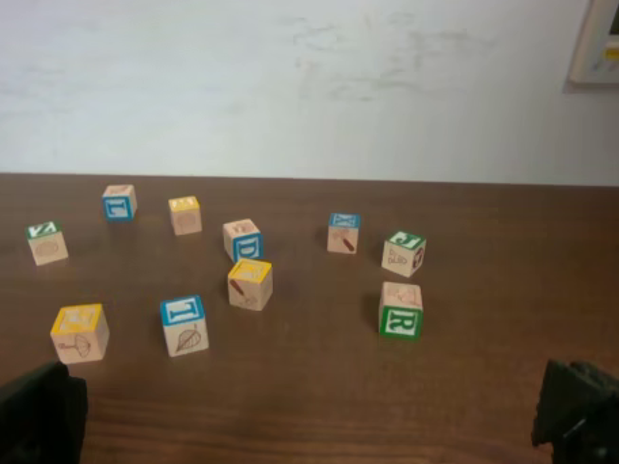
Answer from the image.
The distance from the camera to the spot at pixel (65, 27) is 53 centimeters.
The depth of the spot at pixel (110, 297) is 39 centimeters.
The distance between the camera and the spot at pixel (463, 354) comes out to 34 centimeters.
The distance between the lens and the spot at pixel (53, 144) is 60 centimeters.
